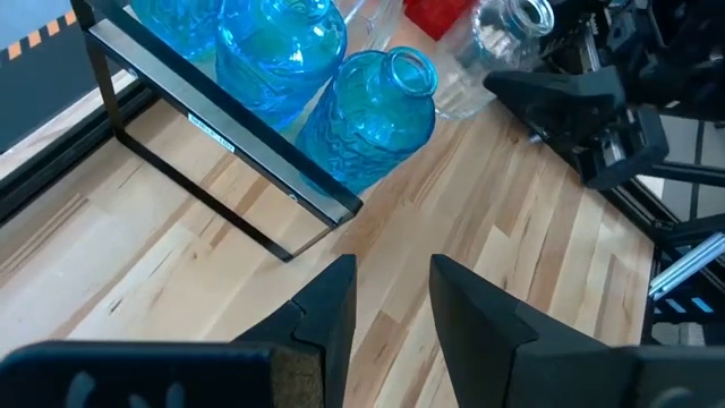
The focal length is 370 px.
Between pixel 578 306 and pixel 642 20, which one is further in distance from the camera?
pixel 578 306

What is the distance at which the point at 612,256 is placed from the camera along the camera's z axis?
599 millimetres

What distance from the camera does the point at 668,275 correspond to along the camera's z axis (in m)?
0.606

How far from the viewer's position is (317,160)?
22.3cm

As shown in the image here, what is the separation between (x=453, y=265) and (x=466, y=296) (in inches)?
0.74

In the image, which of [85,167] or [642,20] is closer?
[642,20]

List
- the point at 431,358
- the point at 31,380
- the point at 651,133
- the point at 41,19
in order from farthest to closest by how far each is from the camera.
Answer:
the point at 41,19 → the point at 431,358 → the point at 651,133 → the point at 31,380

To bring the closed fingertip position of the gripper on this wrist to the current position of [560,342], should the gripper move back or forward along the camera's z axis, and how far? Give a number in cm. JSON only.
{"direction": "back", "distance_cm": 5.0}

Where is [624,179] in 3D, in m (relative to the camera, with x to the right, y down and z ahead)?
(0.167, -0.018, 0.233)

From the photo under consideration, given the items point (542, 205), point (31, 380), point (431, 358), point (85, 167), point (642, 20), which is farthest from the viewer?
point (542, 205)

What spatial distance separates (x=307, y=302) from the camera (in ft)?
0.242

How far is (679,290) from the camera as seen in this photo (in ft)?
2.283

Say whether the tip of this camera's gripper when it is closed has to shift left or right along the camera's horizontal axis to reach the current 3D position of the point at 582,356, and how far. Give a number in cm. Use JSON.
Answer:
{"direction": "right", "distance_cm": 1.7}

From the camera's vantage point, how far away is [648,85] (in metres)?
0.243

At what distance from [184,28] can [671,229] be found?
782mm

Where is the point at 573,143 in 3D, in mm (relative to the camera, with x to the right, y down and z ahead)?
(143, -44, 249)

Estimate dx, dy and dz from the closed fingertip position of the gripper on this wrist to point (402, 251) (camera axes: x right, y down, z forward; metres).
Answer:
(0.035, 0.033, 0.331)

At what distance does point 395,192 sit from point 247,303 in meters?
0.217

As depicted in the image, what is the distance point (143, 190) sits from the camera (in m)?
0.343

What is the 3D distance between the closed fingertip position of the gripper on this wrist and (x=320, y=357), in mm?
56

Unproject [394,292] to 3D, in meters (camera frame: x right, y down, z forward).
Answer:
(0.034, 0.098, 0.421)

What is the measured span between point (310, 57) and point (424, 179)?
12.50 inches

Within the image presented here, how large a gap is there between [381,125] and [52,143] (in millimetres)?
304

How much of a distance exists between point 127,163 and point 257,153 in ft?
0.609

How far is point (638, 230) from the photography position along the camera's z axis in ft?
2.129

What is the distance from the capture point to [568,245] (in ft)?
1.848
